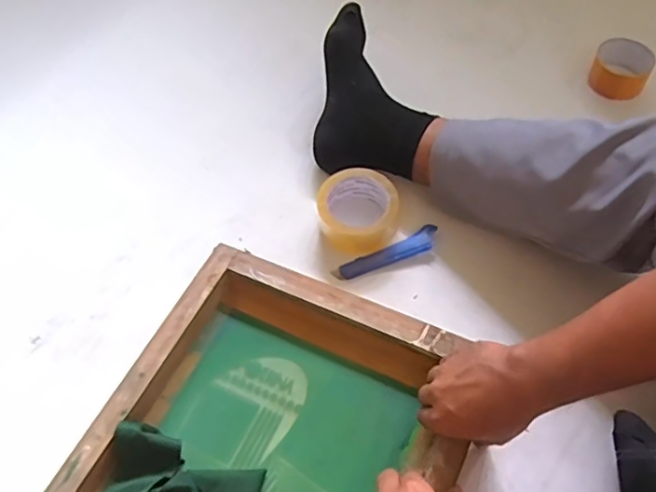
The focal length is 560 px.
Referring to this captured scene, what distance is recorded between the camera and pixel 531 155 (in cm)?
59.0

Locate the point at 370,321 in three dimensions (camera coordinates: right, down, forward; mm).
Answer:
(47, 83, 619)

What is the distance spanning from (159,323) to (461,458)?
14.83 inches

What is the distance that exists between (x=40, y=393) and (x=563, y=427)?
1.873 feet

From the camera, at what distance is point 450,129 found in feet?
2.154

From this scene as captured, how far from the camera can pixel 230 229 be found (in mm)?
742

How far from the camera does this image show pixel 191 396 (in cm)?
62.1

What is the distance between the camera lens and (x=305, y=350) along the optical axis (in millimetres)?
647

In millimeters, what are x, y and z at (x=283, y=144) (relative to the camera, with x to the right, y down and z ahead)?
(-63, -145, 805)

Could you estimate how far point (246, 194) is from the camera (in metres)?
0.777

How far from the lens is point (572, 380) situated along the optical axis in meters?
0.430

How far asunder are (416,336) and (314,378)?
0.125m

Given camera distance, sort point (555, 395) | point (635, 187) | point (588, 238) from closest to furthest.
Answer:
point (555, 395) → point (635, 187) → point (588, 238)

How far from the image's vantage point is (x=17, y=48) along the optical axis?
931 millimetres

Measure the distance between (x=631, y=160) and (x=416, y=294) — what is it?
273 millimetres

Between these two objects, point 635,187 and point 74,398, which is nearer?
point 635,187

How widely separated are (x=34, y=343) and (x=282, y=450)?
0.331 meters

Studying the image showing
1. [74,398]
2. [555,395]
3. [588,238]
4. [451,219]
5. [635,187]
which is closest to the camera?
[555,395]

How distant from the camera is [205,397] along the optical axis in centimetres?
62.4

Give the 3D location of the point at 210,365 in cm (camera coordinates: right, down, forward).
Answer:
(-13.3, 13.5, 64.0)

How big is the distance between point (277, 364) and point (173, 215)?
25.6 cm

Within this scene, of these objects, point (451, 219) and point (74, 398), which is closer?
point (74, 398)
